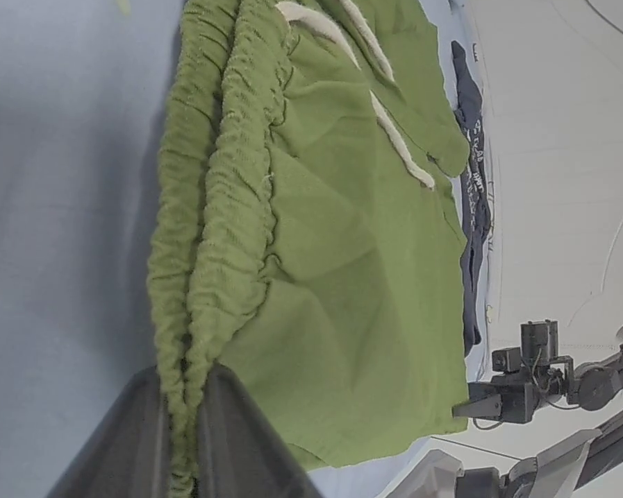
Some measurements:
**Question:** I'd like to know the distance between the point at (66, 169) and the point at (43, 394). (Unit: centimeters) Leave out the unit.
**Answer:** 6.5

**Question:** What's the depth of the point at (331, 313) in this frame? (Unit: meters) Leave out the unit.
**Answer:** 0.143

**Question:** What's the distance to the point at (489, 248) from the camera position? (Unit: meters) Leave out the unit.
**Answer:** 1.076

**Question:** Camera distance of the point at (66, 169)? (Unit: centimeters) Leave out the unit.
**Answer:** 8.0

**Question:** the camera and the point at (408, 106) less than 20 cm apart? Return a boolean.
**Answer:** false

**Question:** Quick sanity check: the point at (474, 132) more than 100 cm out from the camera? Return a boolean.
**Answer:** false

